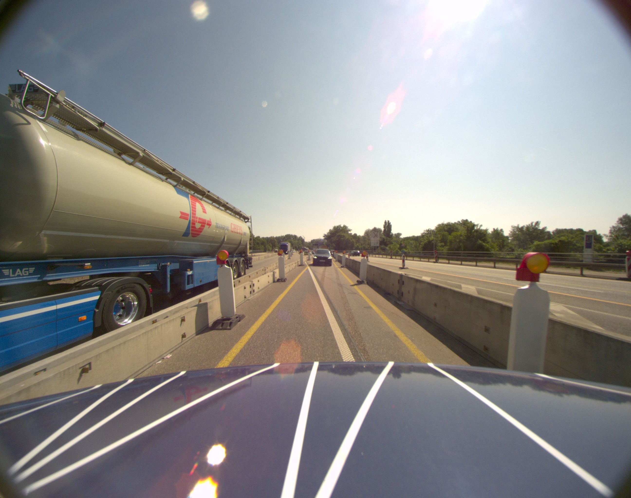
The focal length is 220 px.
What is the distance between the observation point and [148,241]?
500cm

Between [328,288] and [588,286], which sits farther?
[588,286]

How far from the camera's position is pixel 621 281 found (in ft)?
36.9

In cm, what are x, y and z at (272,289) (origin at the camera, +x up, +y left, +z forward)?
(-163, 188, 941)

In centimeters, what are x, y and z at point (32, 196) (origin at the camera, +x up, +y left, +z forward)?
(70, 362, 282)

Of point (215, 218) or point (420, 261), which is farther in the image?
point (420, 261)

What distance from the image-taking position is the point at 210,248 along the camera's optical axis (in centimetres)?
854

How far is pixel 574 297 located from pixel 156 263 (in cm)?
1398

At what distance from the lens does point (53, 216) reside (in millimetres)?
3012

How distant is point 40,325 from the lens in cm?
283

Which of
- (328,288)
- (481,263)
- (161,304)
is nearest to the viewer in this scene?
(161,304)

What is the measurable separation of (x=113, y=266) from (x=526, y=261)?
2307 cm

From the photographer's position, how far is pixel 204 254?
26.9 feet

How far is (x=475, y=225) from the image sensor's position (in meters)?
29.4

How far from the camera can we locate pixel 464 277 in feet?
45.3

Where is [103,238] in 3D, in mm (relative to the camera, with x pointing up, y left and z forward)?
(225, 3717, 3854)

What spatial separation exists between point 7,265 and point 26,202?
91 cm

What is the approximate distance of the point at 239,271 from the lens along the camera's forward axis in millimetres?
11593

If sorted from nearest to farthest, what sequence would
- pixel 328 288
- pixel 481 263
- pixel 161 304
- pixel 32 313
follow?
pixel 32 313 < pixel 161 304 < pixel 328 288 < pixel 481 263

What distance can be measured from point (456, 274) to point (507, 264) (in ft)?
31.3

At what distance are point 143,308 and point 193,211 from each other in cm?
328

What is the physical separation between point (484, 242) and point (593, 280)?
15827mm

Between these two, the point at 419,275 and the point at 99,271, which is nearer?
the point at 99,271
